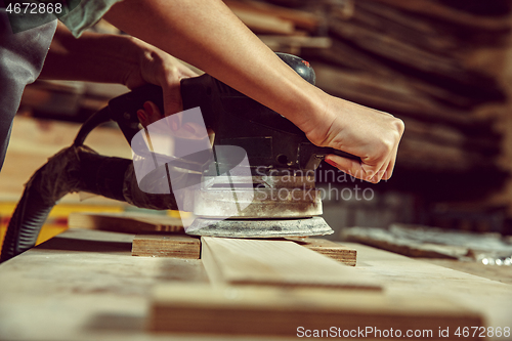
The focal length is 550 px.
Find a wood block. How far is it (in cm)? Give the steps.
Position in the image: (302, 313)
Edge pixels: (152, 307), (480, 316)
Apparent span = √((480 - 152)² + (316 - 307)²) = 328 px
True span ≈ 27.0 cm
Distance = focal length · true span / apparent span = 550 · 27.0 / 328 = 45.3 cm
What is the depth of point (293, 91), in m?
0.664
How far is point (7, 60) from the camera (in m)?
0.665
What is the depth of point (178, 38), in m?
0.620
